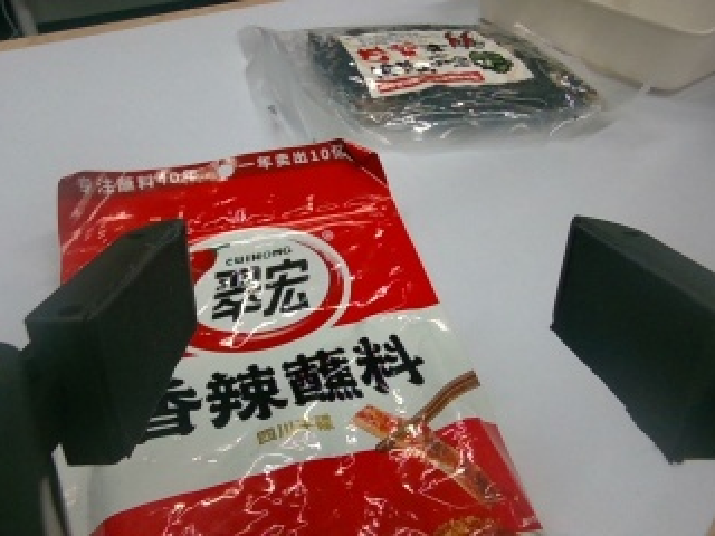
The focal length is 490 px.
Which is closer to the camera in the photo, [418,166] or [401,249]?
[401,249]

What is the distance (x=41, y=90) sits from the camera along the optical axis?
330mm

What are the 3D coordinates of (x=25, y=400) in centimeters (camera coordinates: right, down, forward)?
(-4.2, 1.7, 5.9)

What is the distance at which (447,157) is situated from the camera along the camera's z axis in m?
0.32

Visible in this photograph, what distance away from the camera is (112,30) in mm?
425

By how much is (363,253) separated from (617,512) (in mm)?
140

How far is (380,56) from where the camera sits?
36.1cm

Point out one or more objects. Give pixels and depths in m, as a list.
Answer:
- red packet (298,369): 0.185 m
- seaweed bag (430,68): 0.353 m
- tray (617,34): 0.407 m

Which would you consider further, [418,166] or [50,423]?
[418,166]

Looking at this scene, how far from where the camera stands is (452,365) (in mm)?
196

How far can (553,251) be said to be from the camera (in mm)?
260

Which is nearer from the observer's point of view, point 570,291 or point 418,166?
point 570,291

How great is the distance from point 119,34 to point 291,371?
37.3 cm

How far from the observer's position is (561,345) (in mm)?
215

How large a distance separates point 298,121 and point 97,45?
0.670 feet

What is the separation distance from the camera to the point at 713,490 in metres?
0.18

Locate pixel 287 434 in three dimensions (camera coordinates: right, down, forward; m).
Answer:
(-0.024, 0.056, 0.161)

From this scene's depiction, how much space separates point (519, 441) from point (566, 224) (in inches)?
5.64
